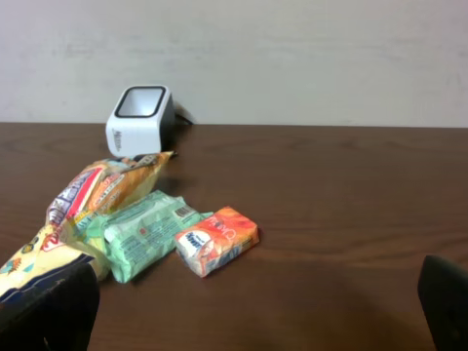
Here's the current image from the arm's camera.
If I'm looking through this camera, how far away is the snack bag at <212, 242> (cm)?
about 29.7 cm
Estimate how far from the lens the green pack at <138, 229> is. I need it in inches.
about 12.1 in
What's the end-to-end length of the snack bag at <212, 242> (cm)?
about 7.5 cm
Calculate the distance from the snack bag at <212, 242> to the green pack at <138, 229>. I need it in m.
about 0.074 m
